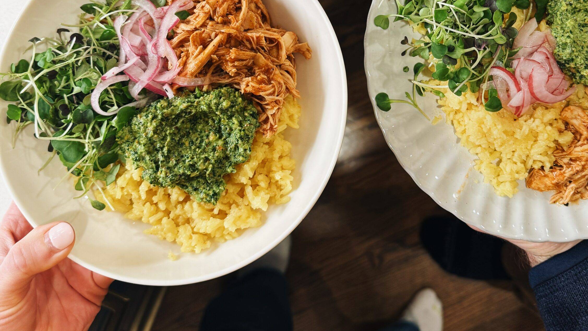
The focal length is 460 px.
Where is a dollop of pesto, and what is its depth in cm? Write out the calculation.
Pixel: (192, 140)
Opposite edges: (126, 156), (258, 123)
Apparent size = √((258 - 126)² + (156 - 123)²) = 136 px
Real size ≈ 9.0 cm
Distance = focal length · real size / apparent size = 460 · 9.0 / 136 = 30.4 cm
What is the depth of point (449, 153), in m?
0.37
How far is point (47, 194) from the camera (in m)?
0.32
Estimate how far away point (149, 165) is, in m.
0.30
